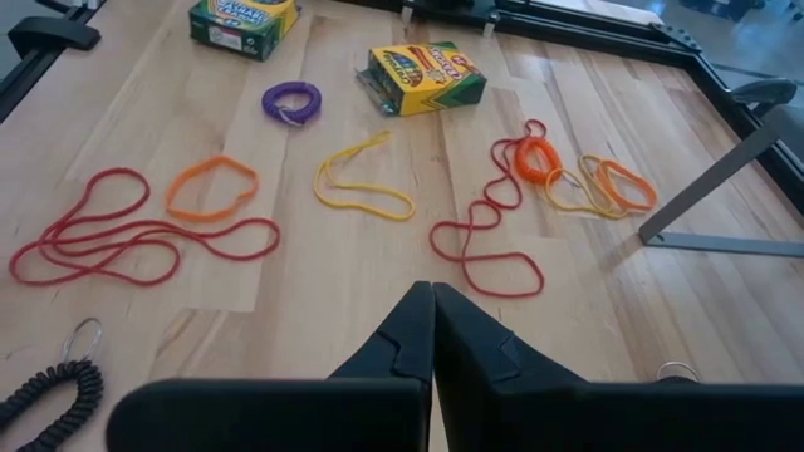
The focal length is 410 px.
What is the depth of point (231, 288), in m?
0.250
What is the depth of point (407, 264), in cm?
28.7
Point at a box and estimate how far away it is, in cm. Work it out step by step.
Position in the image: (241, 25)
Edges: (191, 30), (288, 30)
Span in pixels = 288 - 191 = 97 px
Real span: about 9.2 cm
Depth = focal length * real span / span in pixels = 410 * 9.2 / 97 = 38.9 cm
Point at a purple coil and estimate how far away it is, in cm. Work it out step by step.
Position in the image: (292, 117)
Edges: (261, 103), (320, 103)
Span in pixels = 320 - 261 = 59 px
Real span: about 5.0 cm
Depth = focal length * real span / span in pixels = 410 * 5.0 / 59 = 34.7 cm
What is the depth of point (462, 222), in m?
0.320
